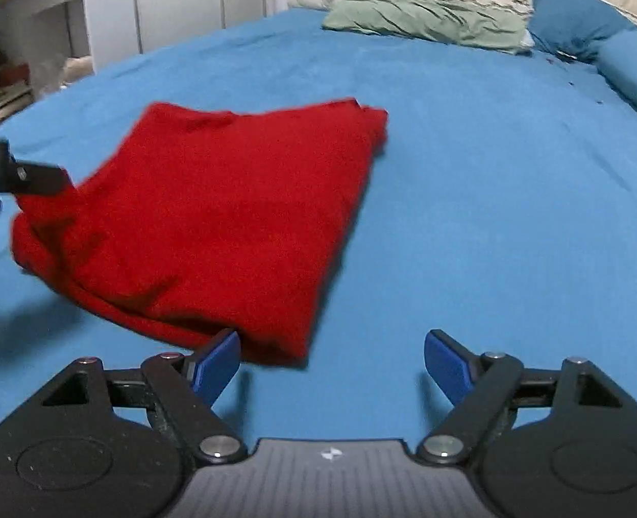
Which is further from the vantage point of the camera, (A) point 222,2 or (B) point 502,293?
(A) point 222,2

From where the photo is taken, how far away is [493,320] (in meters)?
0.184

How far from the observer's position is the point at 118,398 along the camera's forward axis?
0.081m

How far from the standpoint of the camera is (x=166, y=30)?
1.069 meters

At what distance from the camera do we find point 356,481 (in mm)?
52

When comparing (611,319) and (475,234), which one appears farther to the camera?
(475,234)

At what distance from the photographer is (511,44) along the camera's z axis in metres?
0.916

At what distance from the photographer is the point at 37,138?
370mm

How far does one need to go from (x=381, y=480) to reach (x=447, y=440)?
0.016 m

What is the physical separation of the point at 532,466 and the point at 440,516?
0.018 metres

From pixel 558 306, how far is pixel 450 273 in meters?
0.070

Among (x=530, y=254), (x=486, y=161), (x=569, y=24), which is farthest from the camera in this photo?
(x=569, y=24)

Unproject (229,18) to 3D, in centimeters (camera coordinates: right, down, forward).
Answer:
(-40.5, -107.0, 141.9)

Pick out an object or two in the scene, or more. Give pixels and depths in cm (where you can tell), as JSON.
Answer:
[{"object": "folded red knit garment", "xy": [223, 216]}, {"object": "blue bed sheet", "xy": [477, 236], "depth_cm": 24.5}]

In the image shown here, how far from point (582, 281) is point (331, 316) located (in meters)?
0.173

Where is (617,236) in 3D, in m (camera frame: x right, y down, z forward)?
(0.265, -0.020, 0.260)

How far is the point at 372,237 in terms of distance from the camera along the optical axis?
0.775ft

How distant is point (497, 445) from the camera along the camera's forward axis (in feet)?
0.182
